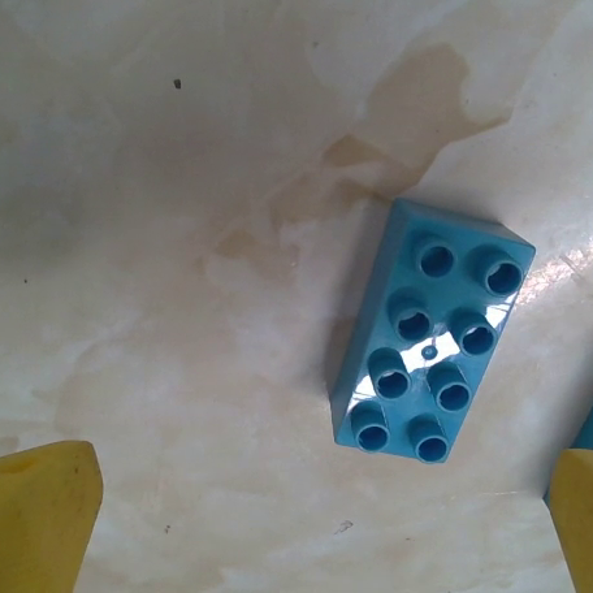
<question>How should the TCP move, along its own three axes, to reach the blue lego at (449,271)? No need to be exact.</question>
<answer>right 0.03 m, then up 0.02 m, then forward 0.04 m</answer>
